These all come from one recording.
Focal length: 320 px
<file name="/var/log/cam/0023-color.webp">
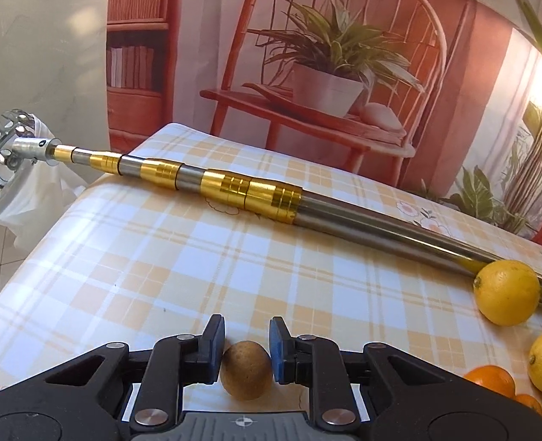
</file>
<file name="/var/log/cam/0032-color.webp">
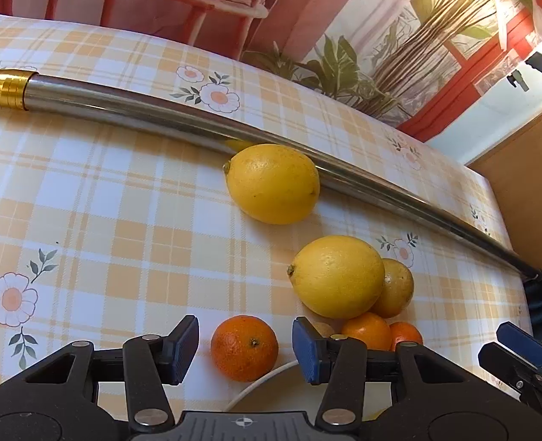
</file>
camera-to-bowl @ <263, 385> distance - 15 centimeters
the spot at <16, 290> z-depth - 13 centimeters
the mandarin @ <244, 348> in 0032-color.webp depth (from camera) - 16 centimeters
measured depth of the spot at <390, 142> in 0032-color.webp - 40 centimeters
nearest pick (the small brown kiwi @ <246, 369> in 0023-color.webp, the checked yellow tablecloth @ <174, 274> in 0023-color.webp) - the small brown kiwi
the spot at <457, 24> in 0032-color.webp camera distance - 46 centimeters
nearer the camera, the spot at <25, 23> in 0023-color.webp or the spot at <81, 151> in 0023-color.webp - the spot at <81, 151> in 0023-color.webp
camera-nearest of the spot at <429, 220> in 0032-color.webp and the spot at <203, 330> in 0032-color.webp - the spot at <203, 330> in 0032-color.webp
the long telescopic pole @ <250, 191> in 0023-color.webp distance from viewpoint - 25 centimeters
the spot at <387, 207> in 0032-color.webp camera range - 30 centimeters
